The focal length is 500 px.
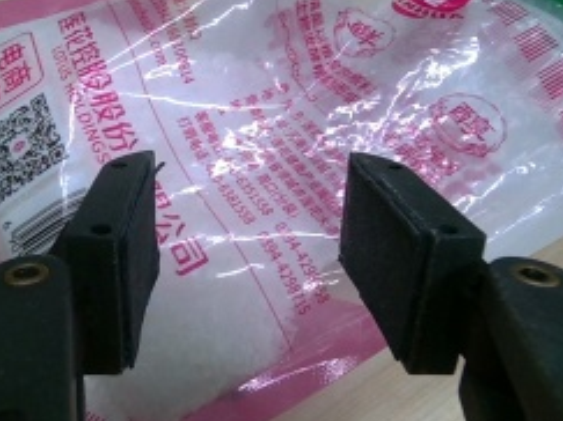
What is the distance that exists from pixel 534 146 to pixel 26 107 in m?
0.13

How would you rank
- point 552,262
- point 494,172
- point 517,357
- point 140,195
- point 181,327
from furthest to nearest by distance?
1. point 552,262
2. point 494,172
3. point 181,327
4. point 140,195
5. point 517,357

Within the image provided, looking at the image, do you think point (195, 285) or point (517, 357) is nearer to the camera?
point (517, 357)

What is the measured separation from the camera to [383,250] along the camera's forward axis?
9.1cm

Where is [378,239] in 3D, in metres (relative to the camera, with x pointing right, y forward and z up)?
(0.017, 0.093, -0.005)

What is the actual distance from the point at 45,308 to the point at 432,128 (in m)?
0.11

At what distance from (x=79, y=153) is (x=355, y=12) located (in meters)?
0.10

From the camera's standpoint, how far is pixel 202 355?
0.367ft

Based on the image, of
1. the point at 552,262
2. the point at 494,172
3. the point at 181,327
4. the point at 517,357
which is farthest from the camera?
the point at 552,262

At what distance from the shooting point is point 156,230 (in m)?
0.11

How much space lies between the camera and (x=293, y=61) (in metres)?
0.14

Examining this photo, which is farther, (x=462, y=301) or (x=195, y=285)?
(x=195, y=285)

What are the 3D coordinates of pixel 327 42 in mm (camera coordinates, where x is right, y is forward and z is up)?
(14, 154, 51)

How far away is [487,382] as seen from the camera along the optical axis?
0.249 feet

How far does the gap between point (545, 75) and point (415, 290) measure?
0.11 metres

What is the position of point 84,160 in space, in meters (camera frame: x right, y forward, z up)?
(-0.047, 0.114, 0.012)

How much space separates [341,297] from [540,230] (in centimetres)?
5.5

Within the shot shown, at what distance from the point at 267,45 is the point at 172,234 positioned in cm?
6.2

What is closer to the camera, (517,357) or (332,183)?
(517,357)

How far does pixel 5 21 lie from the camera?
0.466ft

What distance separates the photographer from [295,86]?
5.67 inches

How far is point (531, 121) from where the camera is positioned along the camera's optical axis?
0.483 feet

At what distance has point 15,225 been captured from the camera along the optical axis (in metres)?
0.11
